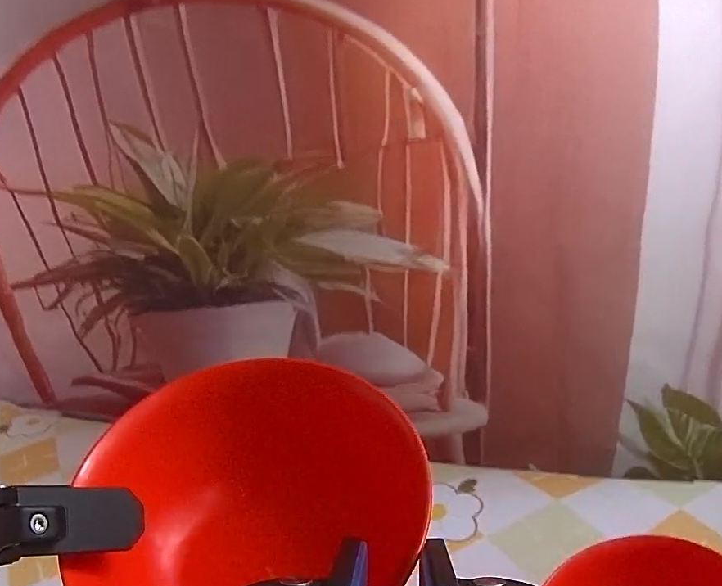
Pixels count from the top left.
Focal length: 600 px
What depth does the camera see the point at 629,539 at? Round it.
26 cm
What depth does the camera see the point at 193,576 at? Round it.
18 cm
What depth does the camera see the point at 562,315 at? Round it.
45 cm
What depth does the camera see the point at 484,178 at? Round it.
41 cm
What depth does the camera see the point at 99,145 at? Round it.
41 cm
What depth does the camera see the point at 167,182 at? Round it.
43 cm
